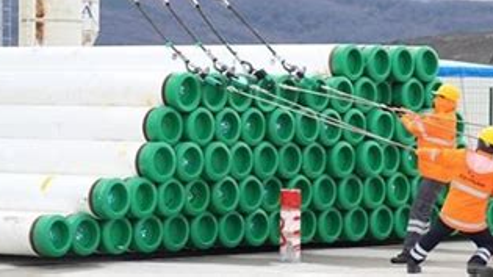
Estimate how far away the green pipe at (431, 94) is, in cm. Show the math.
Opposite edges: (438, 78), (423, 108)
True span ≈ 38.6 cm
Span in the image = √((438 - 423)² + (108 - 78)²) = 34 px
Focal length ≈ 1670 px
Distance = focal length × true span / span in the image = 1670 × 38.6 / 34 = 1895.9 cm
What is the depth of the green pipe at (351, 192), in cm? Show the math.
Opposite edges: (350, 175), (350, 209)
True span ≈ 37.9 cm
Span in the image = 209 - 175 = 34 px
Distance = focal length × true span / span in the image = 1670 × 37.9 / 34 = 1861.6 cm
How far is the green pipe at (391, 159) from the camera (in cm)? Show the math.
Opposite edges: (390, 144), (387, 176)
True span ≈ 36.9 cm
Span in the image = √((390 - 387)² + (176 - 144)²) = 32 px
Distance = focal length × true span / span in the image = 1670 × 36.9 / 32 = 1925.7 cm
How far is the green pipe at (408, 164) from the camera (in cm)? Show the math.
Opposite edges: (409, 150), (409, 176)
True span ≈ 30.5 cm
Span in the image = 176 - 150 = 26 px
Distance = focal length × true span / span in the image = 1670 × 30.5 / 26 = 1959.0 cm
